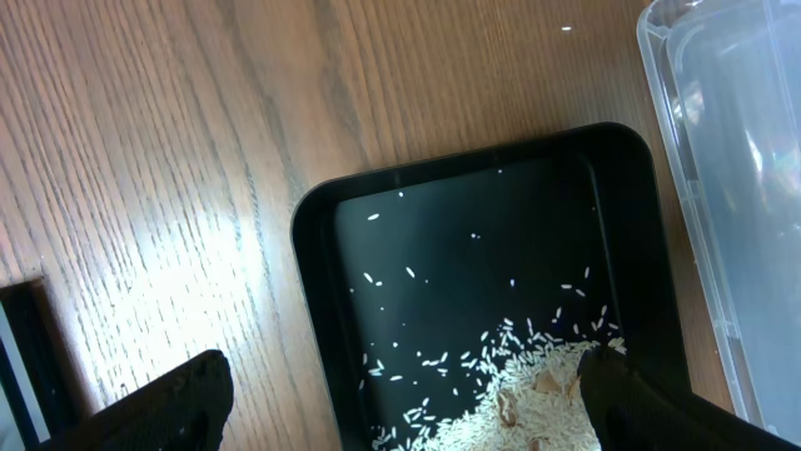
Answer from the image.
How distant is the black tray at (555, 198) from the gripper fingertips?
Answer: About 7.1 inches from the black tray.
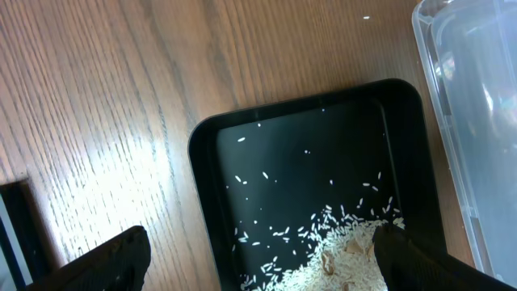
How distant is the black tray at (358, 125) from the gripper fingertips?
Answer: About 7.2 inches from the black tray.
